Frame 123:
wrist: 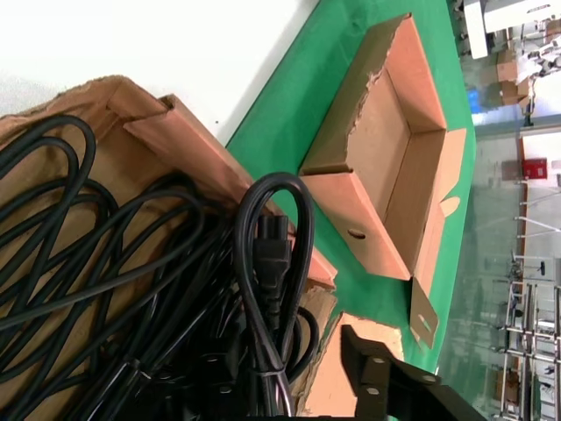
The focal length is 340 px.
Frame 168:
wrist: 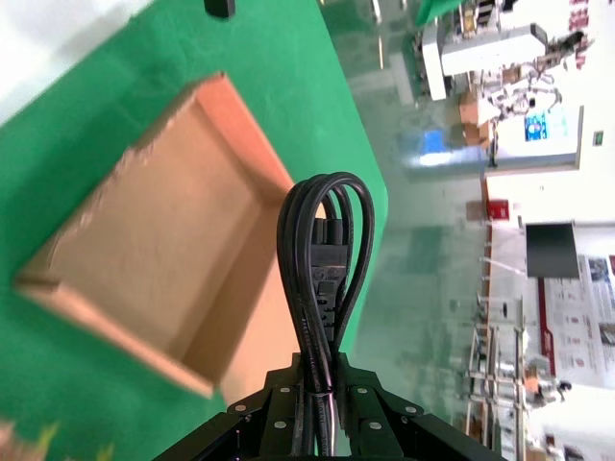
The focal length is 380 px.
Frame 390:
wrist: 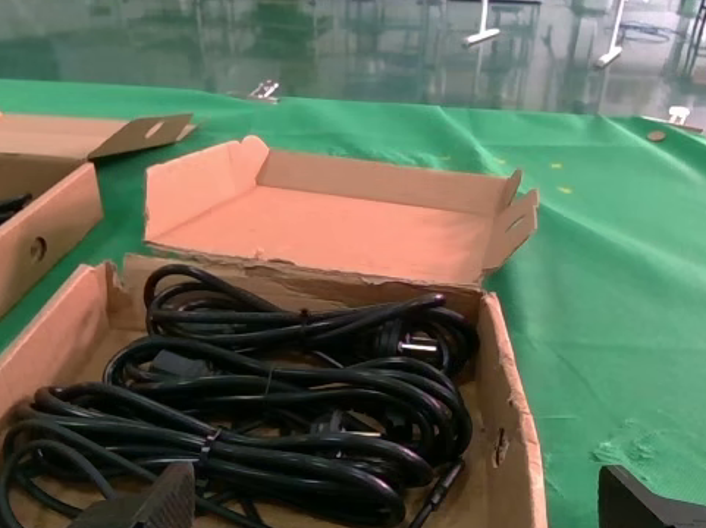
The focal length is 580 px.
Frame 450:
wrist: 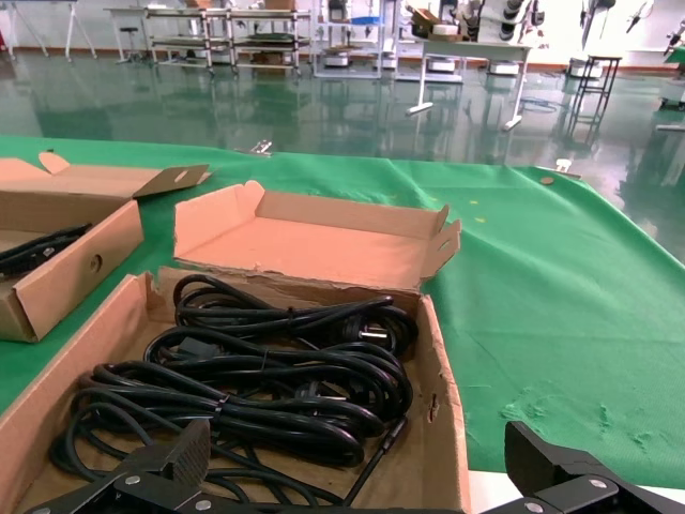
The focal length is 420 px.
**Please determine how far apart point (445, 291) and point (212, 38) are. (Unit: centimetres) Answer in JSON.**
{"value_cm": 493.0}

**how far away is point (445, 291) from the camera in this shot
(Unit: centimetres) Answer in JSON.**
{"value_cm": 41.8}

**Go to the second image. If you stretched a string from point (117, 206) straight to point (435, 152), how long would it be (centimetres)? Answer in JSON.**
{"value_cm": 422.9}

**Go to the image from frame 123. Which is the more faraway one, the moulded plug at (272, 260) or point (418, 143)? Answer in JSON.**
{"value": "point (418, 143)"}

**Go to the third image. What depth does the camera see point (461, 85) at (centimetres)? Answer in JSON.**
{"value_cm": 280.9}

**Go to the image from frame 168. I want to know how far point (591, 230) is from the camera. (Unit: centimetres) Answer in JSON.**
{"value_cm": 528.7}

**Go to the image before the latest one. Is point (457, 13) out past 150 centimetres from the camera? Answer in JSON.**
{"value": true}

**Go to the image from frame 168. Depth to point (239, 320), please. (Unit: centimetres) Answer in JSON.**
{"value_cm": 39.1}

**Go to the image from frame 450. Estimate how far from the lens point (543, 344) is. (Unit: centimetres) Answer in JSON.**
{"value_cm": 36.0}

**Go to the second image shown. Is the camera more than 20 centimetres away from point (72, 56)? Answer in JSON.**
{"value": true}

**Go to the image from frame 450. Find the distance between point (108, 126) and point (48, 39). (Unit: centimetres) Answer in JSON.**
{"value_cm": 276.9}

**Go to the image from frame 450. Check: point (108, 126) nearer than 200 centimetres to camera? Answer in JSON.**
{"value": false}

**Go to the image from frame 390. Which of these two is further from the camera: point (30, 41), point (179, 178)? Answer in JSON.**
{"value": "point (30, 41)"}

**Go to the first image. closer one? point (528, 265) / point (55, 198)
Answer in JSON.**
{"value": "point (55, 198)"}

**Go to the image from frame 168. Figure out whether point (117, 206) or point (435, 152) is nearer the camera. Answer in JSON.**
{"value": "point (117, 206)"}

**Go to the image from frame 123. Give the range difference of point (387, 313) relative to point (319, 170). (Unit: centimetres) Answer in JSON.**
{"value_cm": 15.5}

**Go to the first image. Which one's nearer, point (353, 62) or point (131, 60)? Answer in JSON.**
{"value": "point (131, 60)"}

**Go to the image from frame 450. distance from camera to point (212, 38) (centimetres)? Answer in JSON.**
{"value_cm": 445.2}

